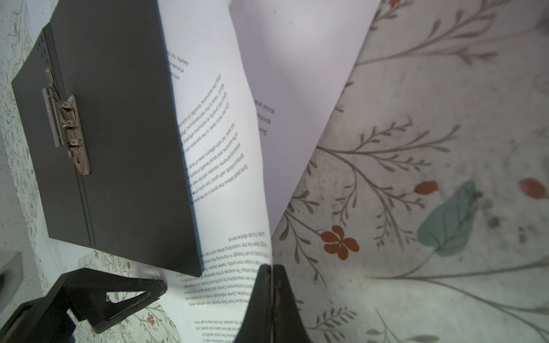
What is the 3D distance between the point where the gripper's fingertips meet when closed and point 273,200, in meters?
0.041

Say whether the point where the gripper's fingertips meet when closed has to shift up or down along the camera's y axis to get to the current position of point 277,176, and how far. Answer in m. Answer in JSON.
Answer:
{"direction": "up", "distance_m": 0.045}

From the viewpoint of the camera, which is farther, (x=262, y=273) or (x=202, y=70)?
(x=202, y=70)

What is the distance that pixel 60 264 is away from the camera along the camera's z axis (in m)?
0.401

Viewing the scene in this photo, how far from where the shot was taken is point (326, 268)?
0.367ft

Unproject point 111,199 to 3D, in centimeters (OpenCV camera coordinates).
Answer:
(-19.8, 3.7, 23.5)

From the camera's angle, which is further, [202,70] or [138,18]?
[138,18]

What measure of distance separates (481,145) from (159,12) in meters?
0.219

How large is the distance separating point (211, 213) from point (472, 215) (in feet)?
0.490

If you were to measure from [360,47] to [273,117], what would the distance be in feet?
0.176

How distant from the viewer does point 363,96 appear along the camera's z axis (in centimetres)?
9.2

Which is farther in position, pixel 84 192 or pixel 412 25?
pixel 84 192

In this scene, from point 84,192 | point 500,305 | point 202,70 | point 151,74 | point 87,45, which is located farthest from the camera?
point 84,192

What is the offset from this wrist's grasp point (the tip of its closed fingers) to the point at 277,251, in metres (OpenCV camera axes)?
(0.004, 0.002, 0.032)

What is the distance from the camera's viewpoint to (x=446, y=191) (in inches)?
3.20

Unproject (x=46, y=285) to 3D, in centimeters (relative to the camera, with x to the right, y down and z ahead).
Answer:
(-58.4, 28.5, 49.2)

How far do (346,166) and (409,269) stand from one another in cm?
5.4

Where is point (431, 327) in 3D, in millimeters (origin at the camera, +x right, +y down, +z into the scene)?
(75, 71, 90)

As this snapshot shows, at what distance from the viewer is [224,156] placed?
13.6 cm

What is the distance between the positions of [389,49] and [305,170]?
0.066 m

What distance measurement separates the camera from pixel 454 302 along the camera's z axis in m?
0.085

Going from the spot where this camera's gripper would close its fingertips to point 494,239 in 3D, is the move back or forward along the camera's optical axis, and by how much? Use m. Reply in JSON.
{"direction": "back", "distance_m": 0.018}

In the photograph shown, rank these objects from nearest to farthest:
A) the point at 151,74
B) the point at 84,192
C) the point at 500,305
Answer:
1. the point at 500,305
2. the point at 151,74
3. the point at 84,192

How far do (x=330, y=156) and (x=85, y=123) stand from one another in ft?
1.022

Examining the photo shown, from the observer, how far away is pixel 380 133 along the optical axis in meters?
0.091

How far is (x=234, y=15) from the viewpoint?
0.387 ft

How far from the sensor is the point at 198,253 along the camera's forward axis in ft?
0.535
